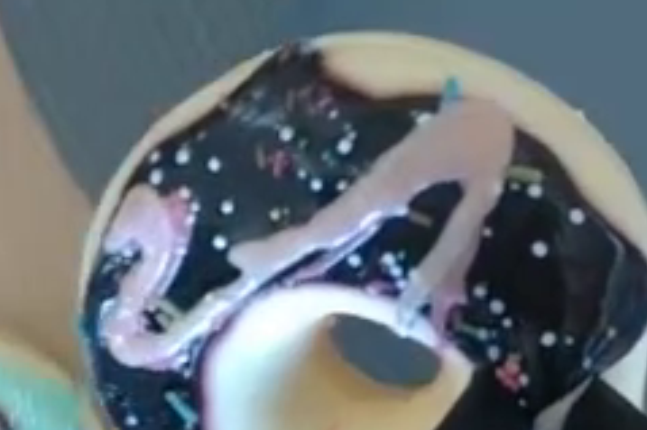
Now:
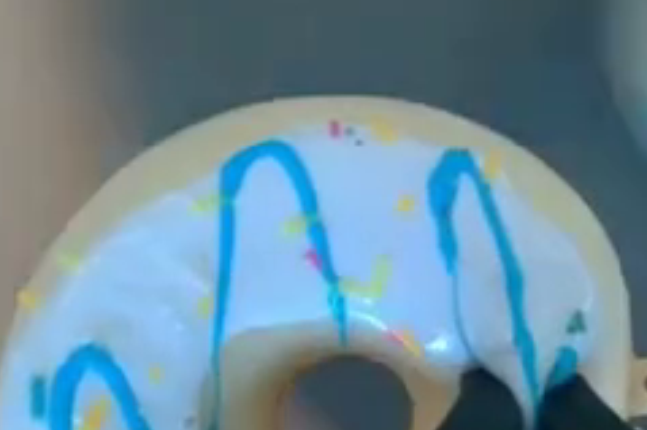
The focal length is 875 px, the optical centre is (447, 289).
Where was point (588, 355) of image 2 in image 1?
moved
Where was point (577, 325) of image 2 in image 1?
moved
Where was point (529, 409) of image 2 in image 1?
on the gripper
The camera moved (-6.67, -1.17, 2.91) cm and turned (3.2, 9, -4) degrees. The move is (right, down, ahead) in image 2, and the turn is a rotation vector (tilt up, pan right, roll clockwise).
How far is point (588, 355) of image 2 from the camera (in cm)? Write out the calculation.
Match in image 1: it moved, so can't triangulate
Estimated depth: about 10.5 cm
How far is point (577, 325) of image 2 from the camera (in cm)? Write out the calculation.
Match in image 1: it moved, so can't triangulate
Estimated depth: about 10.4 cm
